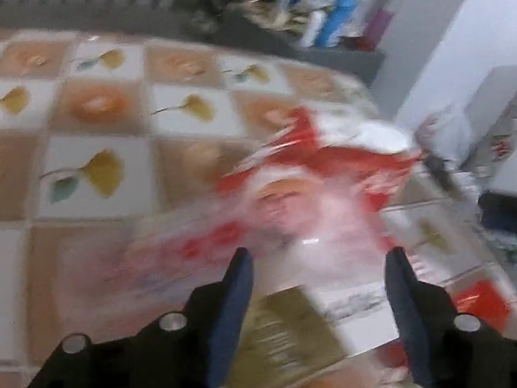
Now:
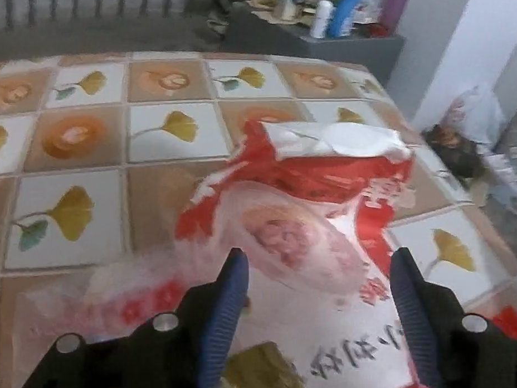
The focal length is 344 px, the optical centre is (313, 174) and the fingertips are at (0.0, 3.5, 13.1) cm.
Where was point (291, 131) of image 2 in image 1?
[330, 123]
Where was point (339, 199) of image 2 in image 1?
[350, 180]
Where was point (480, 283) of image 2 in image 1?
[457, 265]
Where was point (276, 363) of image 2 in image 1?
[302, 306]
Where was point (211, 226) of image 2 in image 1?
[243, 195]
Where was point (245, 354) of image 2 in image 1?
[277, 295]
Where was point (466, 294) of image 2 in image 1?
[447, 272]
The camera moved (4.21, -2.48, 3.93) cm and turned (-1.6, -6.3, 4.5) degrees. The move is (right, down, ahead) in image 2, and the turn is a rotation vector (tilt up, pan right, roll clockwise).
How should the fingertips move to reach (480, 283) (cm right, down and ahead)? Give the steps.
Same point in image 1: (457, 265)
Lens distortion: too large to triangulate
Estimated depth ≈ 26.6 cm
Right of the camera ≈ 14.7 cm
Down from the camera ≈ 9.5 cm
Offset = (right, down, depth) − fingertips = (14.7, 9.5, 26.6) − (0.0, 3.5, 13.1) = (14.7, 6.0, 13.5) cm
Would the fingertips close on that exact spot? no
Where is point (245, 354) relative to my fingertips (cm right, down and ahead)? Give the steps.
Same point in image 1: (277, 295)
Lens distortion: too large to triangulate
Estimated depth ≈ 14.9 cm
Right of the camera ≈ -3.3 cm
Down from the camera ≈ 8.7 cm
Offset = (right, down, depth) − fingertips = (-3.3, 8.7, 14.9) − (0.0, 3.5, 13.1) = (-3.3, 5.2, 1.8) cm
Would the fingertips close on that exact spot? no
